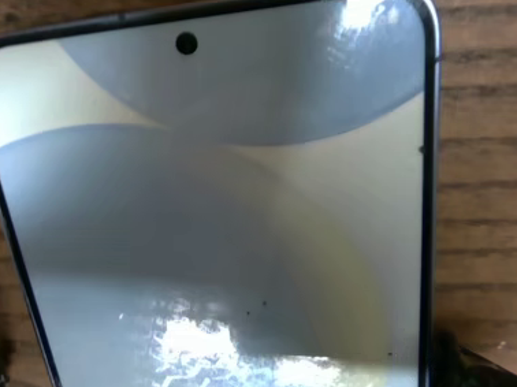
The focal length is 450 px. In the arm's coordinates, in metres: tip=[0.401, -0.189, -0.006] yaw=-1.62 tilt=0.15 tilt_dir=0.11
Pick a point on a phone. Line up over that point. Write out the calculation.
Phone: at (207, 131)
Spot straight below the gripper: (213, 363)
Gap right in the image: about -0.002 m
Gap up in the image: about 0.051 m
Image right, in the arm's axes = (cos(yaw), sin(yaw)) = (cos(-1.62), sin(-1.62)) = (-0.049, -0.999)
Image up, in the arm's axes = (-sin(yaw), cos(yaw)) = (0.999, -0.049)
Move = gap right * image right + gap up * image up = -0.002 * (-0.049, -0.999) + 0.051 * (0.999, -0.049) = (0.051, -0.001) m
New position = tip + move = (0.401, -0.189) + (0.051, -0.001) = (0.452, -0.190) m
Distance to move = sqrt(0.051^2 + (-0.001)^2) = 0.051 m
Already lined up (within 0.02 m)? 0.051 >= 0.02, so no
